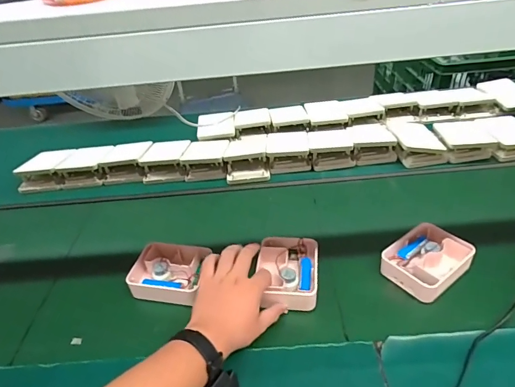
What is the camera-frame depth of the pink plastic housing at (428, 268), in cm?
63.3
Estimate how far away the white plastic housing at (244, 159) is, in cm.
92.8
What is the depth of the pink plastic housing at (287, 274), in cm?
63.3
